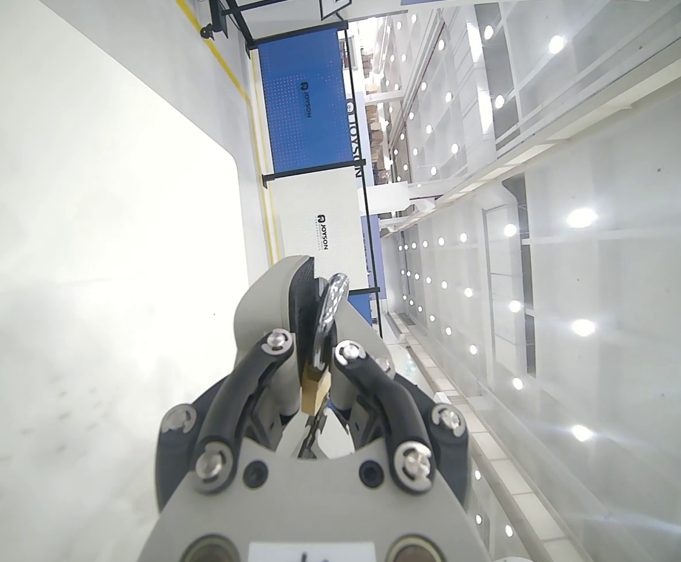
More than 10m between the camera and point (547, 516)?
no

Estimate the camera's range to point (126, 199).
0.27m

So how far away from us is point (294, 158) in this picture?
2.95m

Can you tell if point (498, 191) is closer to the camera than point (141, 338)?
no

I want to know how far point (141, 338) is from point (332, 122).
3.09m

Does the gap between the lens and point (474, 118) exceed 4m?
yes

For this image, determine the depth of point (332, 122).
2.85m

